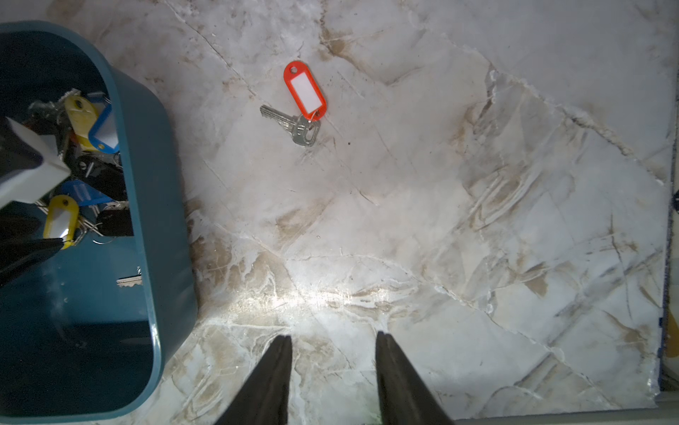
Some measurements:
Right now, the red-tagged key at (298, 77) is 19.0 centimetres from the gripper tips.
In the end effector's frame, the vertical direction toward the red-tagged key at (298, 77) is up.
